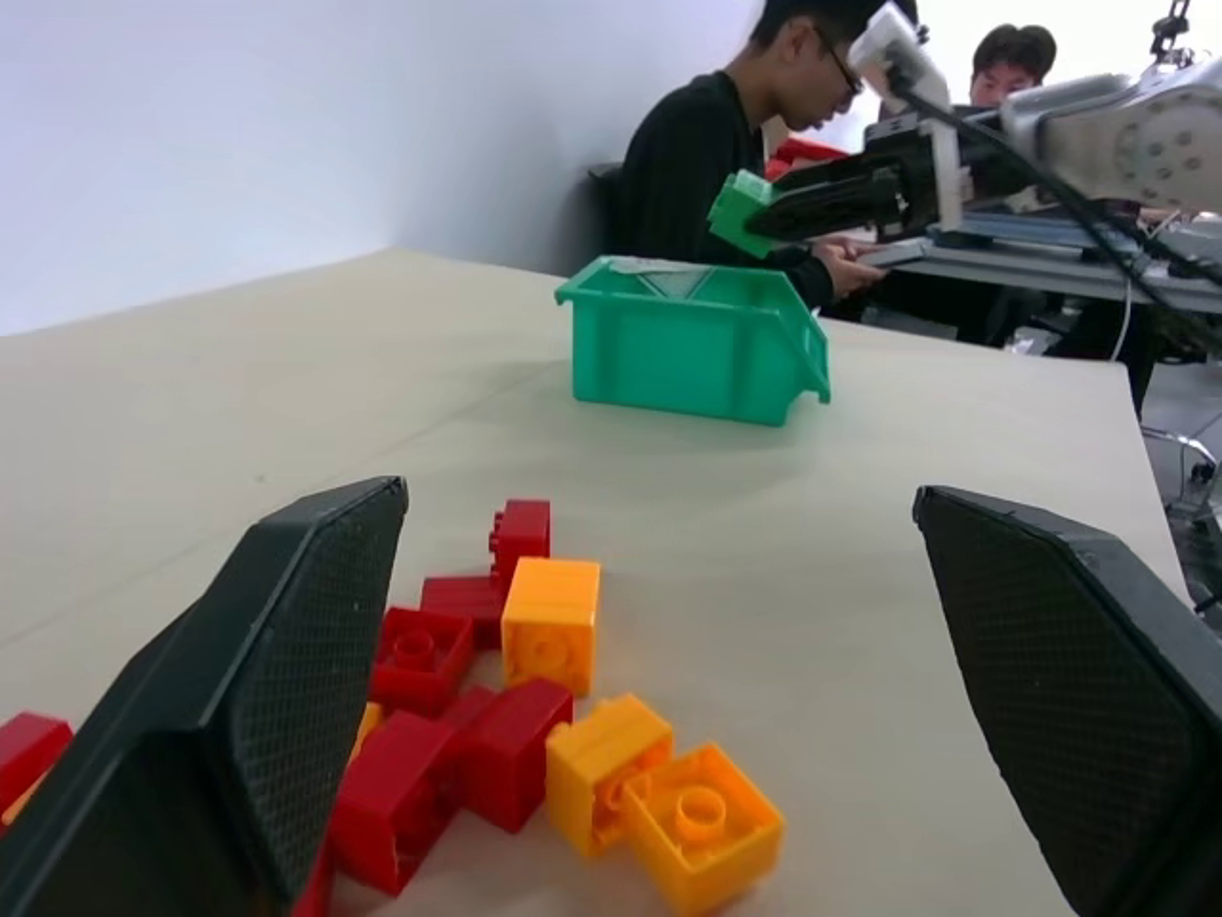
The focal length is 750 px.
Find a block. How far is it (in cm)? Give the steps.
Position in the image: (743, 205)
Edges: (735, 246), (769, 185)
Span in the image = √((769 − 735)² + (246 − 185)²) = 70 px
True span ≈ 4.2 cm
Depth = focal length × true span / span in the image = 750 × 4.2 / 70 = 45.0 cm
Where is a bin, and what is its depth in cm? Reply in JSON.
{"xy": [686, 348], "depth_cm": 44.7}
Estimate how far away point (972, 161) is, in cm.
37.4
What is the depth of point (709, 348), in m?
0.442
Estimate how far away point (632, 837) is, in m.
0.192
